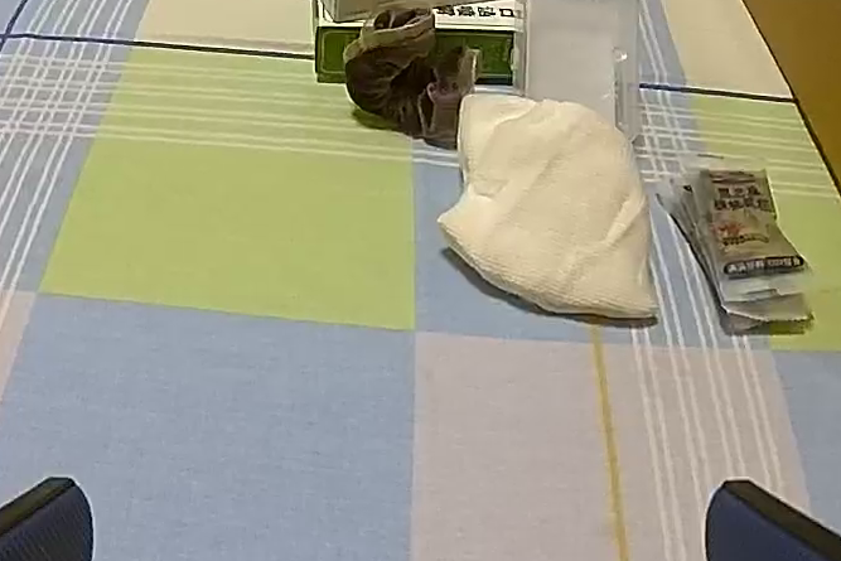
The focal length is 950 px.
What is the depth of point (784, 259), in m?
0.36
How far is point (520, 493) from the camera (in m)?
0.31
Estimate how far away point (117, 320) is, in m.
0.34
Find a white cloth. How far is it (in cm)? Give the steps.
Pixel: (549, 217)
Edges: (542, 307), (566, 102)
Apparent span = √((566 − 542)² + (307 − 102)²) = 206 px
Actual span ≈ 8.3 cm
Distance from the camera = focal length × actual span / apparent span = 950 × 8.3 / 206 = 38.3 cm
